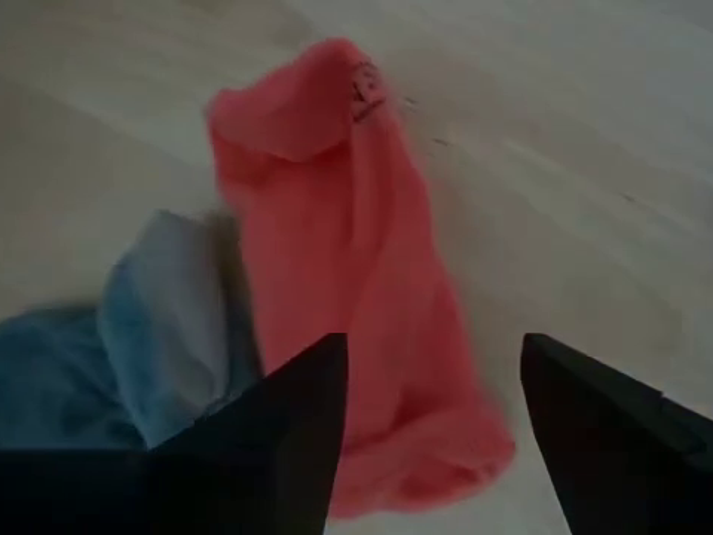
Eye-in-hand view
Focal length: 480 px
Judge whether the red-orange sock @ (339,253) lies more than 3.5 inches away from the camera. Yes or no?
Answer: yes
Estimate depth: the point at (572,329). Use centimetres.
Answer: It's about 13.9 centimetres away.
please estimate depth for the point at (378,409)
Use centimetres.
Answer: That's 13.2 centimetres.
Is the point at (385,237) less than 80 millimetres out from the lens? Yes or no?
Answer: no
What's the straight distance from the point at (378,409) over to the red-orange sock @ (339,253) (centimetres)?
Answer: The distance is about 4.4 centimetres.
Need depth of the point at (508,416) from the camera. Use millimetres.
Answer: The camera is 147 millimetres from the point at (508,416).
